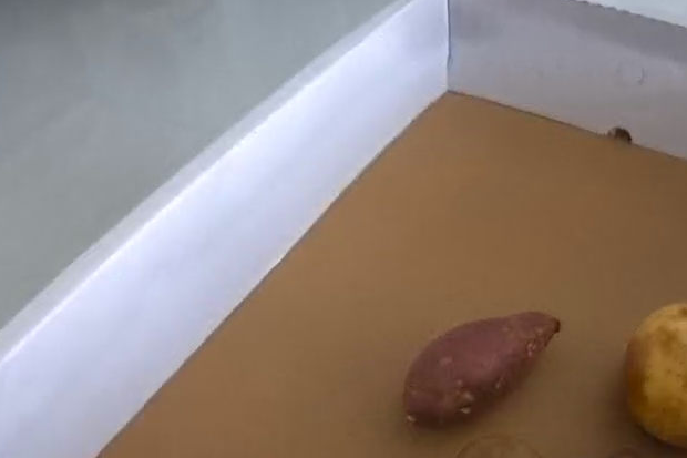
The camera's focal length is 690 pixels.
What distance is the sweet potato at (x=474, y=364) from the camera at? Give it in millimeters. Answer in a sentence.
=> By my estimate, the sweet potato at (x=474, y=364) is 287mm from the camera.
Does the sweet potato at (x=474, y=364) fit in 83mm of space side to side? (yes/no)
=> yes
